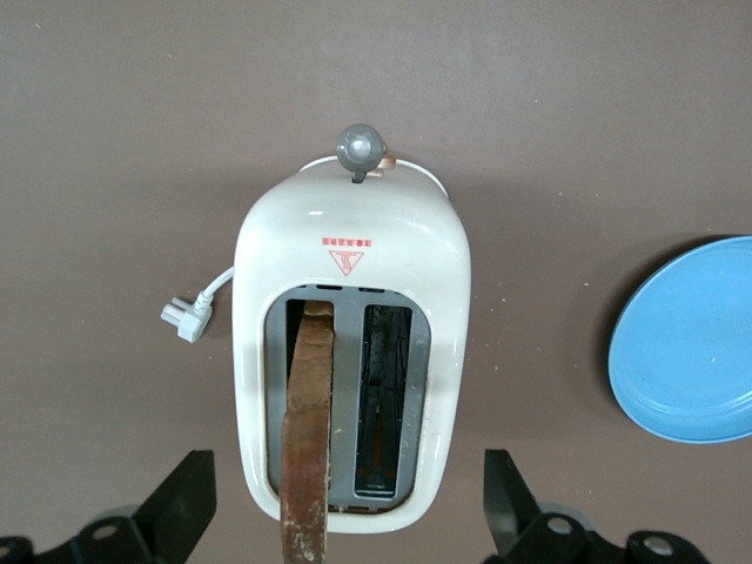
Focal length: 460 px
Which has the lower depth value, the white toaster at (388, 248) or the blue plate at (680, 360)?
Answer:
The white toaster
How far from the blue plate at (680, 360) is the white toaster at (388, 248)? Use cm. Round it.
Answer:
About 34 centimeters
